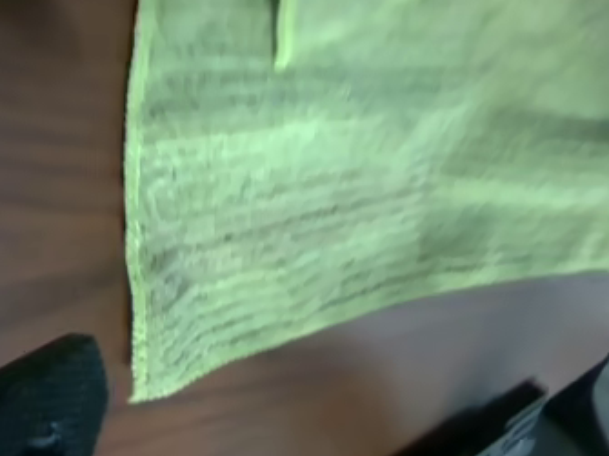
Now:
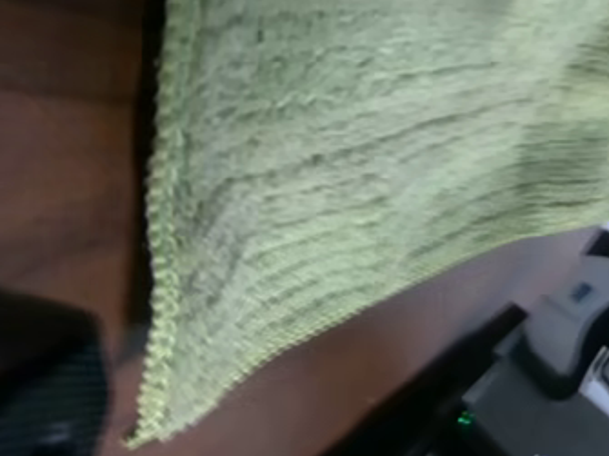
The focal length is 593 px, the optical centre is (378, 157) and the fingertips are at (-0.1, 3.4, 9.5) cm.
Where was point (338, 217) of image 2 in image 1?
[254, 272]
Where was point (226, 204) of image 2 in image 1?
[173, 261]
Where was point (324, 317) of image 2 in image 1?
[260, 341]
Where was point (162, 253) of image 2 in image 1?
[134, 280]
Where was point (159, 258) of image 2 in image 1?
[133, 283]
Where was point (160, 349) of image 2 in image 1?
[139, 335]
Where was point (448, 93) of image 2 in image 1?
[322, 195]
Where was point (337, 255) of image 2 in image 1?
[261, 298]
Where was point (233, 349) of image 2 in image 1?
[195, 353]
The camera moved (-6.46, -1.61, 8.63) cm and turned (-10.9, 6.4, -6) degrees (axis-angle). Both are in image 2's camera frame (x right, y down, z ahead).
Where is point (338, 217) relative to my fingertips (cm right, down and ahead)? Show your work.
Same point in image 1: (254, 272)
Lens distortion: small
Without the rotation = (254, 272) rotated by (10.9, -6.4, 6) degrees = (180, 142)
Disparity in x = 180 - 338 = -158 px
Pixels from centre = 180 - 378 = -198 px
Depth = (focal length * move right - pixels from centre * move ahead) / disparity = (593 * (-6.46) - (-198) * 8.63) / (-158) = (-3830.78 - (-1708.74)) / (-158) = -2122.04 / (-158) = 13.4 cm
Right of the camera = (x - centre x) * depth / focal length = (338 - 378) * 13.4 / 593 = -0.9 cm
Down from the camera = (y - centre y) * depth / focal length = (217 - 157) * 13.4 / 593 = 1.4 cm
From the fingertips = (right, down, depth) - fingertips = (-0.9, 1.4, 13.4) - (-0.1, 3.4, 9.5) = (-0.8, -2.0, 3.9) cm
Is that point where the fingertips would close? no
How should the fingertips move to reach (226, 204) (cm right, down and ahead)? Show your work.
Same point in image 1: (173, 261)
Lens distortion: small
Without the rotation = (173, 261) rotated by (10.9, -6.4, 6) degrees = (94, 123)
Disparity in x = 94 - 226 = -132 px
Pixels from centre = 94 - 378 = -284 px
Depth = (focal length * move right - pixels from centre * move ahead) / disparity = (593 * (-6.46) - (-284) * 8.63) / (-132) = (-3830.78 - (-2450.92)) / (-132) = -1379.86 / (-132) = 10.5 cm
Right of the camera = (x - centre x) * depth / focal length = (226 - 378) * 10.5 / 593 = -2.7 cm
Down from the camera = (y - centre y) * depth / focal length = (204 - 157) * 10.5 / 593 = 0.8 cm
From the fingertips = (right, down, depth) - fingertips = (-2.7, 0.8, 10.5) - (-0.1, 3.4, 9.5) = (-2.6, -2.6, 1.0) cm
Is that point where the fingertips would close? no
